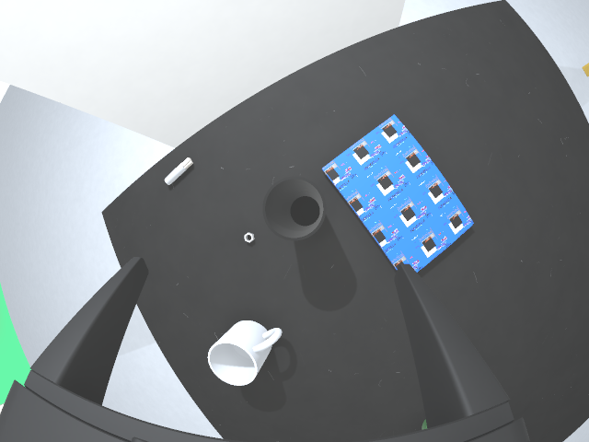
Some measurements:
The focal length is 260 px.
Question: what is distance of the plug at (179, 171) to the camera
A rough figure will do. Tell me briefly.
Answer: Around 39 cm.

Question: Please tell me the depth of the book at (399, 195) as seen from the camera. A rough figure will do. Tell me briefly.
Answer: The camera is 33 cm from the book at (399, 195).

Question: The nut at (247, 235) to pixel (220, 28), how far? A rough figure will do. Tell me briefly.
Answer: Just about 53 cm.

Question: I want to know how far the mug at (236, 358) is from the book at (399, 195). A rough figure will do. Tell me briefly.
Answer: They're about 34 cm apart.

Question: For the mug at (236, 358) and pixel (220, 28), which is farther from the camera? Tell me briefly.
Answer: Pixel (220, 28) is more distant.

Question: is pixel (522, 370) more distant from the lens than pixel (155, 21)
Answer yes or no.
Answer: No.

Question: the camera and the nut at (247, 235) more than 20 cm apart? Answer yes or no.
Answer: Yes.

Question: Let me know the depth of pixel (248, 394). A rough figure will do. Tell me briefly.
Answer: 38 cm.

